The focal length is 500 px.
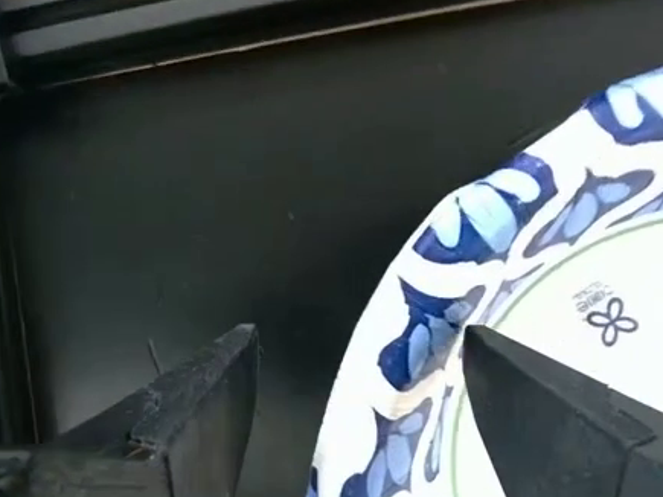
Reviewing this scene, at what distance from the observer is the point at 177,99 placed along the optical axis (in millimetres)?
144

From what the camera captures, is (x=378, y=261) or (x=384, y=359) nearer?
(x=384, y=359)

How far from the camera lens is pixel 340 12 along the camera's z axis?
0.447 feet

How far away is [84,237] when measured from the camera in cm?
14.6

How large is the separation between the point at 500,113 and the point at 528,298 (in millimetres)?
50

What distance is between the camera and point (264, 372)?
0.462 feet

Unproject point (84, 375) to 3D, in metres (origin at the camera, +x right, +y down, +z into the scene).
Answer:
(-0.075, 0.039, 0.146)

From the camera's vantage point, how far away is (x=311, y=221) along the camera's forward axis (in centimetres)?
14.0

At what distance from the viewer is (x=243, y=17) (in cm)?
13.3

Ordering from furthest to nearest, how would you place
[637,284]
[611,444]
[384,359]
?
1. [637,284]
2. [384,359]
3. [611,444]

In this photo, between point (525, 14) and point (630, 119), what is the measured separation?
0.06 m

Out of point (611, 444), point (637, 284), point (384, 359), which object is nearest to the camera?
point (611, 444)

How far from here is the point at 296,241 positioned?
0.14m

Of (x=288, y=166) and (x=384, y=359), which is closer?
(x=384, y=359)

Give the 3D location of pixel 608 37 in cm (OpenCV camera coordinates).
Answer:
(7.4, -5.6, 13.4)

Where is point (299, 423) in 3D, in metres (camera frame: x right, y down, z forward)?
(-0.009, 0.050, 0.140)

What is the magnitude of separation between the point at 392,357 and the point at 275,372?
5.6 cm

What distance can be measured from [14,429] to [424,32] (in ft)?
0.54

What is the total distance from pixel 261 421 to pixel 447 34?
12.1 cm

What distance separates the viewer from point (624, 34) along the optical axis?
13.3 centimetres

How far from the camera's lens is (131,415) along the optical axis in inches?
2.52

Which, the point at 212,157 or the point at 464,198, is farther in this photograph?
the point at 212,157

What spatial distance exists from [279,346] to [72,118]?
0.304 feet
